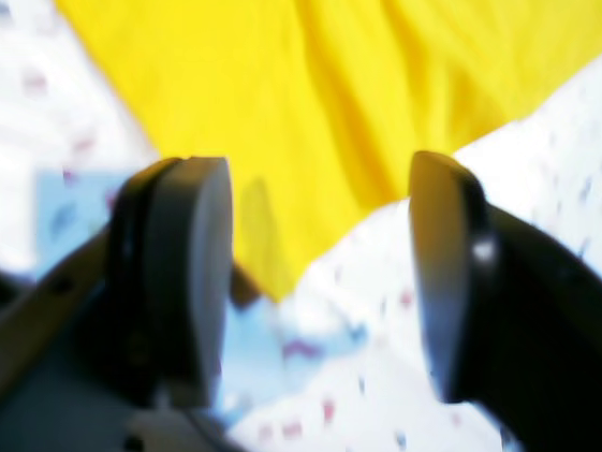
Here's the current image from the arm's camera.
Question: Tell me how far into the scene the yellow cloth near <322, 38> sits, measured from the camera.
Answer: 25.8cm

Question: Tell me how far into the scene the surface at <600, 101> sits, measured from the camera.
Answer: 35.0cm

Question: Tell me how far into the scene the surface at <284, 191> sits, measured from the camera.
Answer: 25.3cm

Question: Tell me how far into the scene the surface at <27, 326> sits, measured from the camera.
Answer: 7.6cm

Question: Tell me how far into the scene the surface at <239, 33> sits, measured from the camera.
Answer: 24.3cm

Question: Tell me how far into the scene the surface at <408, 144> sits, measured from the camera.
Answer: 28.1cm

